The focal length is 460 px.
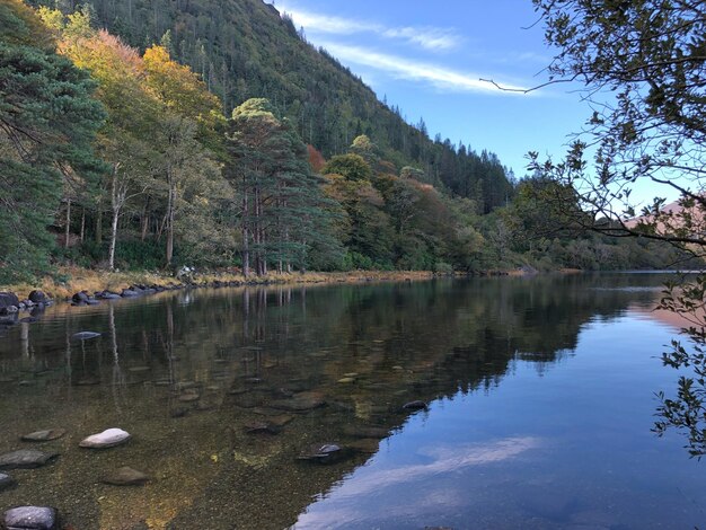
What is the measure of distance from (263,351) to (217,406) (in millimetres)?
4100

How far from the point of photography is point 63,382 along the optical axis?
305 inches

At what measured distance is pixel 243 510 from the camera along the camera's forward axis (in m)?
3.88

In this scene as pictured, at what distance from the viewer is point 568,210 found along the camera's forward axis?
3367 mm

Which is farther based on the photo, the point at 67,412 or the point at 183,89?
the point at 183,89

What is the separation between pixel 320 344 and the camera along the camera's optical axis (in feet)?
38.4

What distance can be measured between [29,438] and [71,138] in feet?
38.1

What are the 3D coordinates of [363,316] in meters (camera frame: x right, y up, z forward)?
(0.41, -1.98, 17.80)

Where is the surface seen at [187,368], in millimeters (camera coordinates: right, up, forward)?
(-3180, -1986, 8891)

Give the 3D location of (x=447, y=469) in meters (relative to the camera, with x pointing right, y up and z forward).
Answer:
(0.98, -2.13, 4.81)

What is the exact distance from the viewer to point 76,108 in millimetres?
12594

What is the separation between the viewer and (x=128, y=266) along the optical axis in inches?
1230

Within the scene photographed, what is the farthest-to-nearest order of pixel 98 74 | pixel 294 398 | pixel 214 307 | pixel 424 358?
pixel 98 74 > pixel 214 307 > pixel 424 358 > pixel 294 398

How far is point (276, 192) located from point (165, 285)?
14.3 m

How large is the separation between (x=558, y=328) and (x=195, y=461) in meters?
13.3

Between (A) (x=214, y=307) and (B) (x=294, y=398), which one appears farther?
(A) (x=214, y=307)

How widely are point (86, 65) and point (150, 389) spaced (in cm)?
2939

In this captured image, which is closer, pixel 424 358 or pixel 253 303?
pixel 424 358

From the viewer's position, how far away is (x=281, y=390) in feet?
24.4

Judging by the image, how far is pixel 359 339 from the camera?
12445 mm

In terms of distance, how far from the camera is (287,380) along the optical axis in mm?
8086

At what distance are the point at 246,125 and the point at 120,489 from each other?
39331 mm

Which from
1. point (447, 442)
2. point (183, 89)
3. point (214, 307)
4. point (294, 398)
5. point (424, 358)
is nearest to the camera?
point (447, 442)
